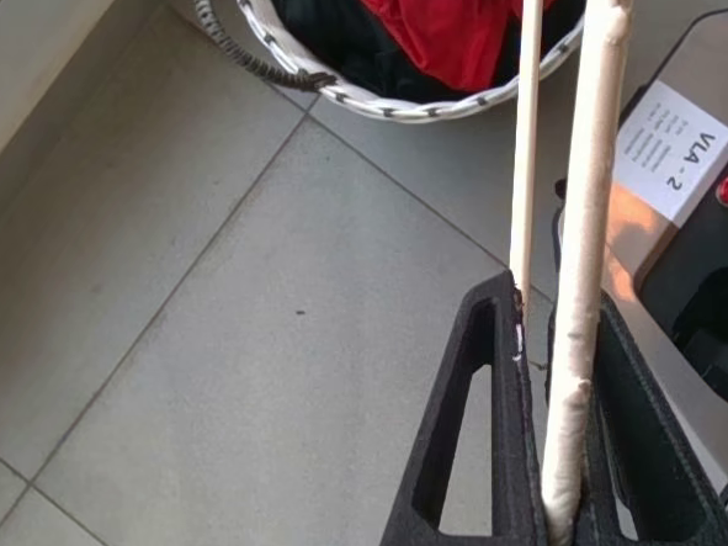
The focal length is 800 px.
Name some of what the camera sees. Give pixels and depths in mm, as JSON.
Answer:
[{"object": "tiled floor", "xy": [166, 371], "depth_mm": 1055}]

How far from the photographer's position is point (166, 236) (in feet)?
3.478

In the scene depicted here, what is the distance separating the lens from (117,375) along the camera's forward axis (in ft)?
3.493

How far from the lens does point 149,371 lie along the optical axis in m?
1.059

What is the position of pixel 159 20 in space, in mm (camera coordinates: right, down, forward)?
(-250, -313, 1066)

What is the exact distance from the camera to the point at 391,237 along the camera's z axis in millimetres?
1018

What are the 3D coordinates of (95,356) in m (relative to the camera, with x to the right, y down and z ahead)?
(-0.339, 0.109, 1.069)

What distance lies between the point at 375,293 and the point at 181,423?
0.298m

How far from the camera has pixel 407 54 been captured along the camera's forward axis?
733 mm

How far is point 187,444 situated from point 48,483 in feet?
0.626

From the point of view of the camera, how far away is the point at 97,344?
42.11 inches

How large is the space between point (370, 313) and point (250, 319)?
15.2 cm

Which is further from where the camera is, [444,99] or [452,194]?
[452,194]

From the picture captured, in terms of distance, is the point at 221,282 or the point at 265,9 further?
the point at 221,282

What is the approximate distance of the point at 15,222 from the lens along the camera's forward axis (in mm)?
1087

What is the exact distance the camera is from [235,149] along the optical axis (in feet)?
3.445

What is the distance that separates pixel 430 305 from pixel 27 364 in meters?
0.523
